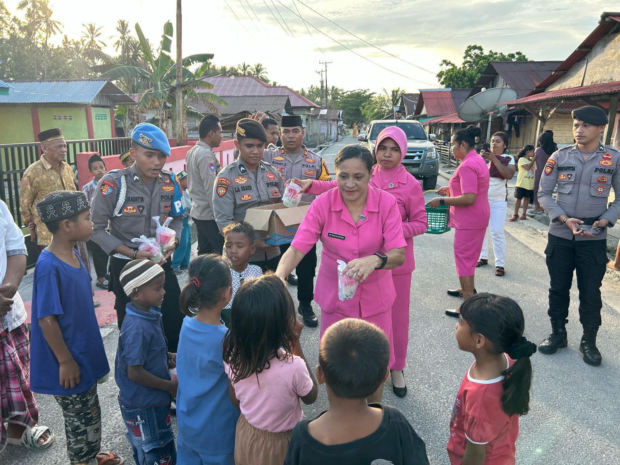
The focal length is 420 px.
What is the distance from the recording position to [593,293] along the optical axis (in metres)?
3.73

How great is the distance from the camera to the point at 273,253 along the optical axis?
380cm

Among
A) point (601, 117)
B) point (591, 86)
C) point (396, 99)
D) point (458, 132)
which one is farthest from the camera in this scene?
point (396, 99)

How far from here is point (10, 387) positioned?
103 inches

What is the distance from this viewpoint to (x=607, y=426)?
2.94 m

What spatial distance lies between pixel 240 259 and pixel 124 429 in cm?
142

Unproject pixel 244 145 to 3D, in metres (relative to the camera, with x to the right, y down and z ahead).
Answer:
(-0.58, -0.77, 3.70)

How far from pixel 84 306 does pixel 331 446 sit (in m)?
1.70

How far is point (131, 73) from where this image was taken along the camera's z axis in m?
19.9

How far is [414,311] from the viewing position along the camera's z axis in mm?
4926

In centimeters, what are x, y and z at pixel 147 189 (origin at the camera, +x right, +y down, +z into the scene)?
(-122, -33, 316)

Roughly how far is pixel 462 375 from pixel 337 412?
2.49 meters

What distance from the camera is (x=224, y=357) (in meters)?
1.88

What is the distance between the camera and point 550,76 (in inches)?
543

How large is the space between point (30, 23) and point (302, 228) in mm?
57629

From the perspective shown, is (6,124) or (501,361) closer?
(501,361)

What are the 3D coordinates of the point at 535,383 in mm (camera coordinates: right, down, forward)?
(1882, 1255, 3494)

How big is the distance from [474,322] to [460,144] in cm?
323

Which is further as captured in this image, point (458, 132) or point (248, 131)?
point (458, 132)

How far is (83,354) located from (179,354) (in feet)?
2.38

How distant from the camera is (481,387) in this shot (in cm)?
188

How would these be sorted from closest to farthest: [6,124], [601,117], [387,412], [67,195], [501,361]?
[387,412] → [501,361] → [67,195] → [601,117] → [6,124]

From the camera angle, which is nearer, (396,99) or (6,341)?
(6,341)
